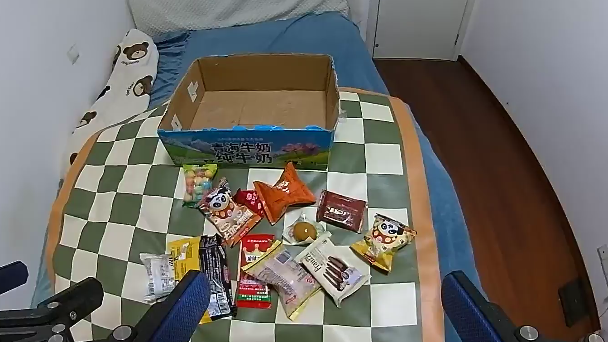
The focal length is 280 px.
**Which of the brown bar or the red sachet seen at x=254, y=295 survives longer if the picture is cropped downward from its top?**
The red sachet.

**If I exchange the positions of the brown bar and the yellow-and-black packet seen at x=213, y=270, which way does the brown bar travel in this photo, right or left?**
Left.

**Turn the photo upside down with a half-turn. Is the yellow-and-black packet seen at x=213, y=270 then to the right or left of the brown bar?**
Right.

